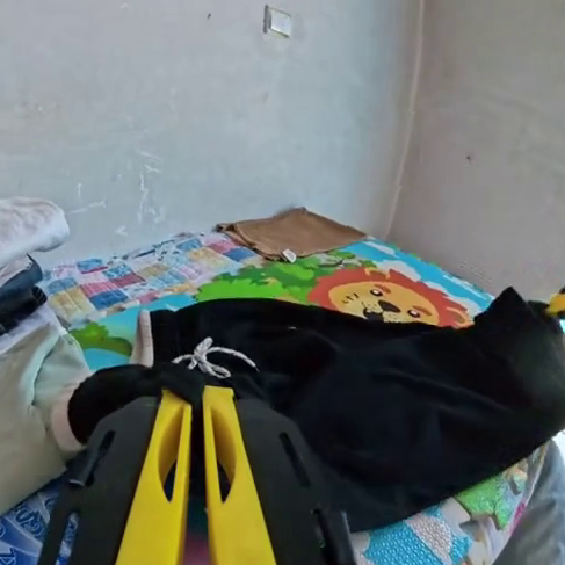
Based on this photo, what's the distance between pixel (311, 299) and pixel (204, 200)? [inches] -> About 21in.
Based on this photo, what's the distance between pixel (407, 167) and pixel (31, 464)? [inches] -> About 85in.
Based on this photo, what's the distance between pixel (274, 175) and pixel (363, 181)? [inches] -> About 25in.
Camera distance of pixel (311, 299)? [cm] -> About 76cm.
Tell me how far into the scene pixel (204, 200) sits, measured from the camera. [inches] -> About 42in.
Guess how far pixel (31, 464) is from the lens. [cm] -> About 18cm.
